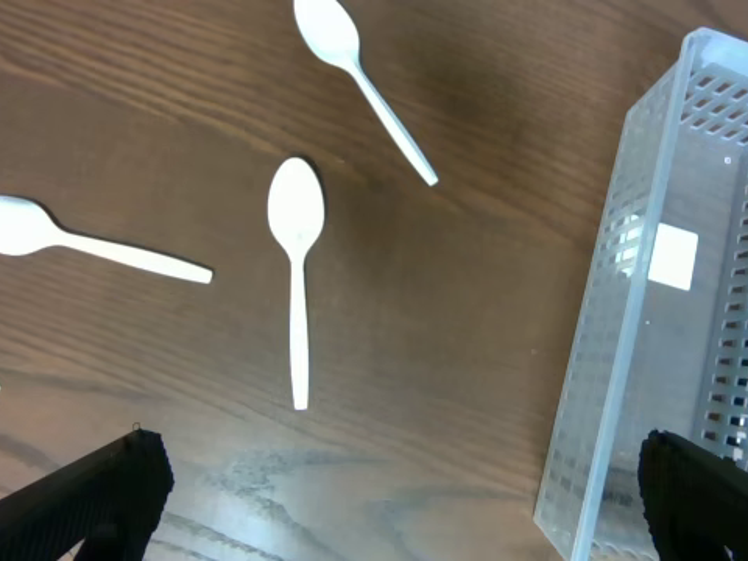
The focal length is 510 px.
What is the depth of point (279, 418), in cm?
33.6
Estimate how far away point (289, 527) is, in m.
0.33
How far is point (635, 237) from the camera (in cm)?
31.2
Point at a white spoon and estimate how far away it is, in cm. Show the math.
Location: (295, 209)
Endpoints: (296, 158), (296, 409)
Apparent span = 409 - 158 = 251 px
Real span ≈ 17.1 cm
Depth = focal length × real span / apparent span = 510 × 17.1 / 251 = 34.7 cm
